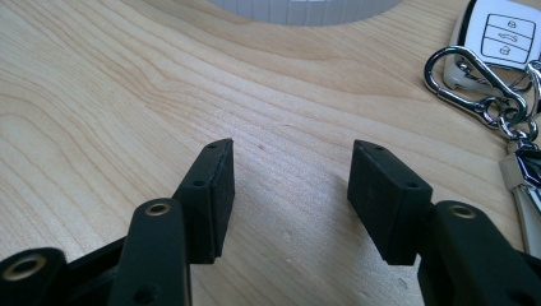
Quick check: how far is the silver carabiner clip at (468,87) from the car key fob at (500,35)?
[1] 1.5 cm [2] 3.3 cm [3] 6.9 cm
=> 2
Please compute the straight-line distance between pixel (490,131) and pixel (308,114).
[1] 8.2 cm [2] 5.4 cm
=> 1
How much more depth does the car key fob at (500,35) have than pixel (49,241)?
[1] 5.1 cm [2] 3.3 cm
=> 2
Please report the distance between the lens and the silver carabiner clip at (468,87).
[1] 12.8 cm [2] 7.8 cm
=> 1
